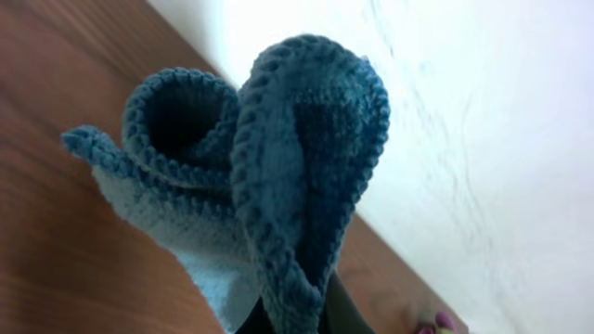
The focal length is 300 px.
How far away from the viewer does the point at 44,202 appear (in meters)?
0.18

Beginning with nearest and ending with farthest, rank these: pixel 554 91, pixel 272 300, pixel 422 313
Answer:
pixel 272 300 < pixel 554 91 < pixel 422 313

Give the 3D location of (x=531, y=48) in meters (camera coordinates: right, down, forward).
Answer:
(0.181, -0.093, 0.233)

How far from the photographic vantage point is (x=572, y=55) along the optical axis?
0.23m

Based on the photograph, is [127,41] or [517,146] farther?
[517,146]

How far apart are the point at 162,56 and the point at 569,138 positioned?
0.39 m

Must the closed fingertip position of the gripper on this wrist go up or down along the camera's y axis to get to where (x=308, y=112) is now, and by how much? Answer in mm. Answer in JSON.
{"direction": "up", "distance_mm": 48}

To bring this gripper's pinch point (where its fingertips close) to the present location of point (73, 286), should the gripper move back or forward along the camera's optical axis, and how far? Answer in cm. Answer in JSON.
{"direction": "forward", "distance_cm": 9.6}

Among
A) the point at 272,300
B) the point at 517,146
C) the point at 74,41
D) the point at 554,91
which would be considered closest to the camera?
the point at 272,300

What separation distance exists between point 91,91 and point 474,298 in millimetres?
873

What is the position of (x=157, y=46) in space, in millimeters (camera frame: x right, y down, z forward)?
(-120, -101, 252)

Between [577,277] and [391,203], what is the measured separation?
375mm

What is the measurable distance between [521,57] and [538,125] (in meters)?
0.09

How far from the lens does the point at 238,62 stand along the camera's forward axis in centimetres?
30.8

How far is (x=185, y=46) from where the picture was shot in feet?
0.90

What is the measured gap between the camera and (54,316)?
182 millimetres

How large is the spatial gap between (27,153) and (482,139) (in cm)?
38.9

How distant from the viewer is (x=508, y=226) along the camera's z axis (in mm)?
450

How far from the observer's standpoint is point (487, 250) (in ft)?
1.74

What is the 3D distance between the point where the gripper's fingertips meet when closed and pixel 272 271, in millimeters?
38

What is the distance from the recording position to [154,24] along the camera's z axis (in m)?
0.25

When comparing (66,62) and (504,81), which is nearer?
(66,62)

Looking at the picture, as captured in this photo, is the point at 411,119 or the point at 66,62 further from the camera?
the point at 411,119

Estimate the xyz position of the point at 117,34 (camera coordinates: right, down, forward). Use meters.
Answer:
(-0.139, -0.101, 0.228)

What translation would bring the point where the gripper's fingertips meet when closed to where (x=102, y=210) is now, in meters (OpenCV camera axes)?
(-0.136, -0.004, 0.113)

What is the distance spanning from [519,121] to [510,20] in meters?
0.11

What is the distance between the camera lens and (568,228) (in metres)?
0.41
